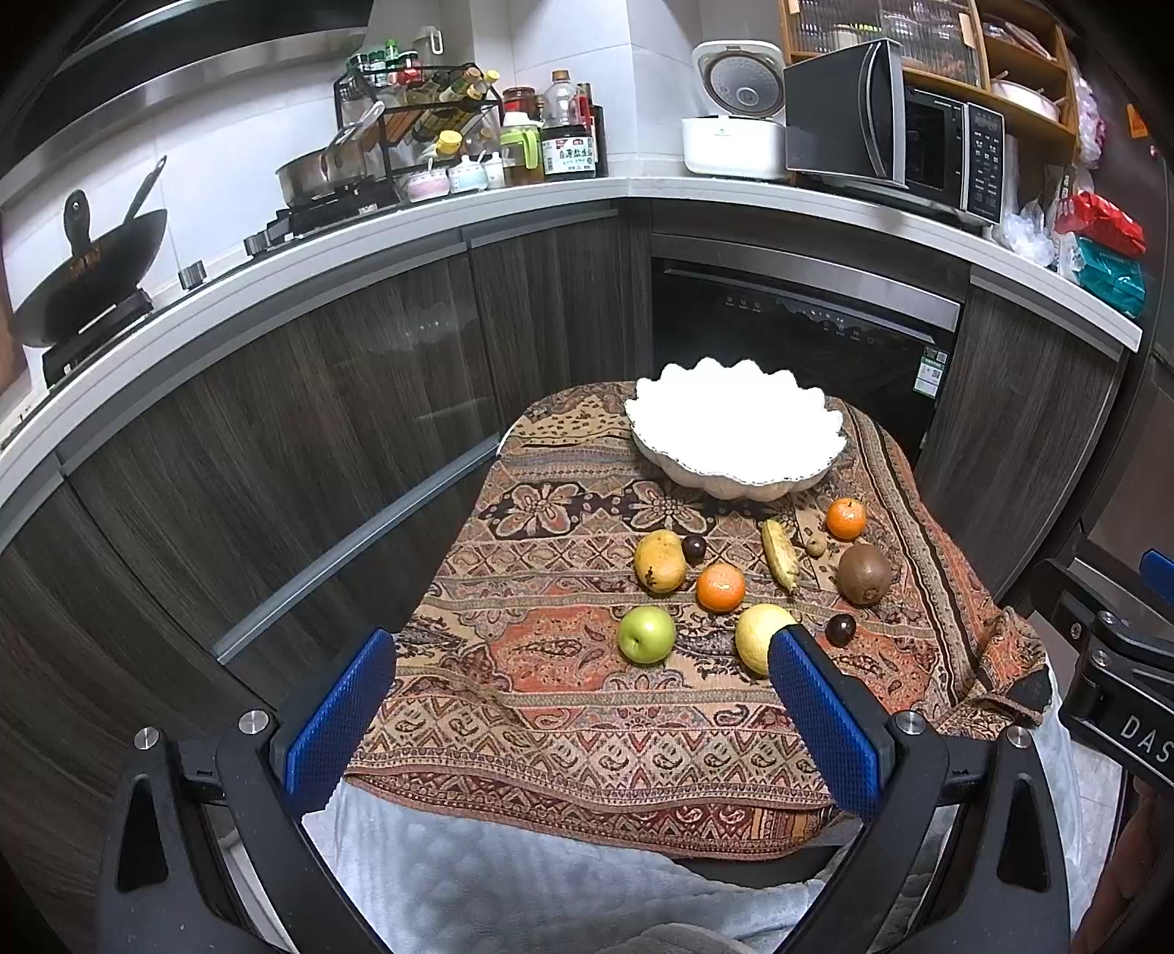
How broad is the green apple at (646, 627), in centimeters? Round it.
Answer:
5 cm
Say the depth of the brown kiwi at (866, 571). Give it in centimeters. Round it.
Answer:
36 cm
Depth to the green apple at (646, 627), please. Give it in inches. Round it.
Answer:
14 in
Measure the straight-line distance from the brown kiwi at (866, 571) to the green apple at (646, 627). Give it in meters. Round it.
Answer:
0.22 m
